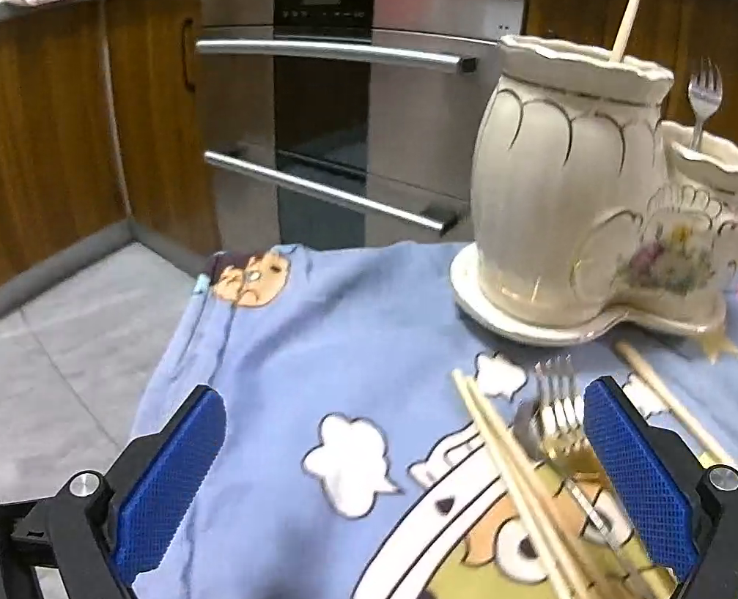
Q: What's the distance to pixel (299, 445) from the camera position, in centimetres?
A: About 18.0 cm from the camera.
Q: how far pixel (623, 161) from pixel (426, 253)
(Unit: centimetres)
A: My estimate is 15.7 cm.
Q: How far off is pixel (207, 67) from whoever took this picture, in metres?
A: Depth: 0.718 m.
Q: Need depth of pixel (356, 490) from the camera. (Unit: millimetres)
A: Depth: 167 mm.
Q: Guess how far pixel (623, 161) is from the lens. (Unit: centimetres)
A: 15.6 cm or so.
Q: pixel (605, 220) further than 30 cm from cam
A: No.
